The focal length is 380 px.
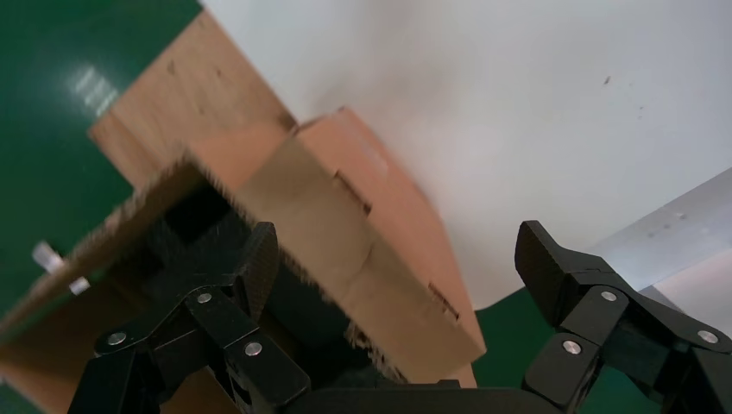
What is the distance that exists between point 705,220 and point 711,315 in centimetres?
18.3

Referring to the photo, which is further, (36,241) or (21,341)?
(36,241)

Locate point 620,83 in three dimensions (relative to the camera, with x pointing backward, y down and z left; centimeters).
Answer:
(-39.2, -13.5, -26.7)

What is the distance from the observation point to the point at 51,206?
1.557 ft

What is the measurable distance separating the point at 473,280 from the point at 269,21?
370 mm

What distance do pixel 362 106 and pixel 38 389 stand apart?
412 mm

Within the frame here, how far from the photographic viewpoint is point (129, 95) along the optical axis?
1.351ft

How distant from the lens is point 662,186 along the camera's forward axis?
1.377 feet

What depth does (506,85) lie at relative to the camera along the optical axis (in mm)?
397

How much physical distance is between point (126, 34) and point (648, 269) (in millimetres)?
973

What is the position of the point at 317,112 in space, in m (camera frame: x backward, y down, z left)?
(-0.414, -0.109, 0.055)

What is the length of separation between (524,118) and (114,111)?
456mm

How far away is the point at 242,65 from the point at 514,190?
32.9 cm

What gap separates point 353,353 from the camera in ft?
1.699

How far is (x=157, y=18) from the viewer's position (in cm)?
38.5

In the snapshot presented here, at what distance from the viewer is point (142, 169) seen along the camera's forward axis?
44.6cm

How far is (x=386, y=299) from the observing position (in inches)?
8.76

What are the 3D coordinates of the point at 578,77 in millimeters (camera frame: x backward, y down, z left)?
(-392, -141, -223)

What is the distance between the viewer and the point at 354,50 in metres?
0.388

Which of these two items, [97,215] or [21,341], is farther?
[97,215]
